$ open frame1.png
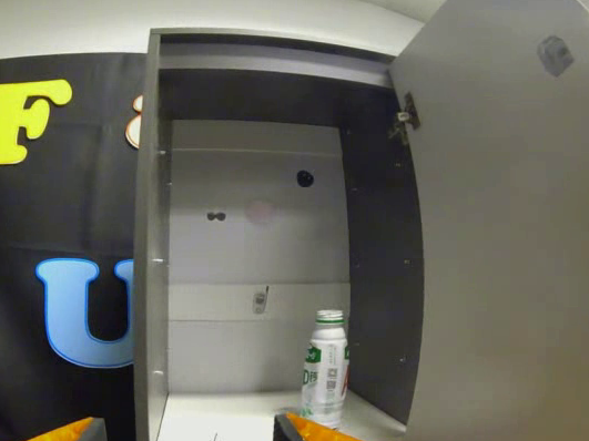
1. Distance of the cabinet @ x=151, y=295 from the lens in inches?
14.1
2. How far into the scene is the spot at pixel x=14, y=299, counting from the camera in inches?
24.8
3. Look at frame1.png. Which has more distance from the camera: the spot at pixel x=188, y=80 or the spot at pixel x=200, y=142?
spot at pixel x=200, y=142
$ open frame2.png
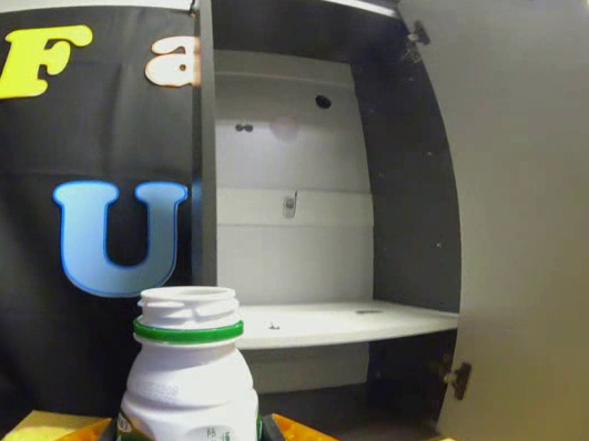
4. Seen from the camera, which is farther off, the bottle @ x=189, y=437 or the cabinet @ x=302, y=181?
cabinet
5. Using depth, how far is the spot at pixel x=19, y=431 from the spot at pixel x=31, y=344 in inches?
12.9
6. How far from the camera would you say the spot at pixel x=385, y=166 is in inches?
28.0
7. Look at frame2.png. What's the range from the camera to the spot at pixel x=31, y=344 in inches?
23.8
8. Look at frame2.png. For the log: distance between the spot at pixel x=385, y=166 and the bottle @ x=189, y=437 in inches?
27.3
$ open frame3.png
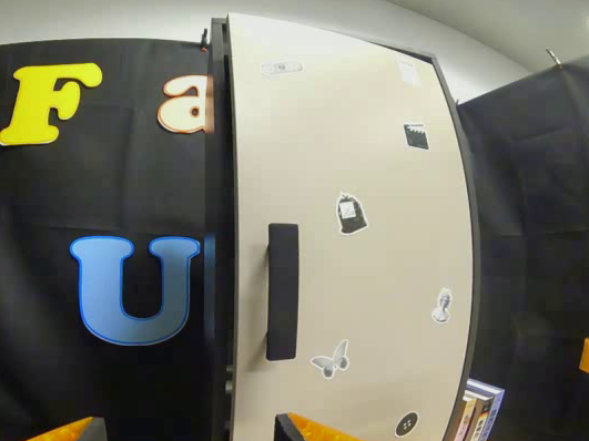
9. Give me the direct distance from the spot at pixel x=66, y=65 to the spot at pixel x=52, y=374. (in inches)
40.1
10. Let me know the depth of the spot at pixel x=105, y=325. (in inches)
28.6
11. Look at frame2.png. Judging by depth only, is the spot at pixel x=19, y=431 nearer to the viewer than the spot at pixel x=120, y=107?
yes
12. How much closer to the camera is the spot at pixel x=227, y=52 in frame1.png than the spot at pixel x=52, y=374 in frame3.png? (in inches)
7.5
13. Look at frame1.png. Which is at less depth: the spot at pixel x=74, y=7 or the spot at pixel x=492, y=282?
spot at pixel x=492, y=282
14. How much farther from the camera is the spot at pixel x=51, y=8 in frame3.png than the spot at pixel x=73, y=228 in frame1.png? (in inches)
4.7
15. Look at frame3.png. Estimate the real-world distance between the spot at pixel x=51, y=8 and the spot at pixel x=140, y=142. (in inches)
31.0
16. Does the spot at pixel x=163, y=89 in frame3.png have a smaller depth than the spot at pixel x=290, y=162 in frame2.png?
no
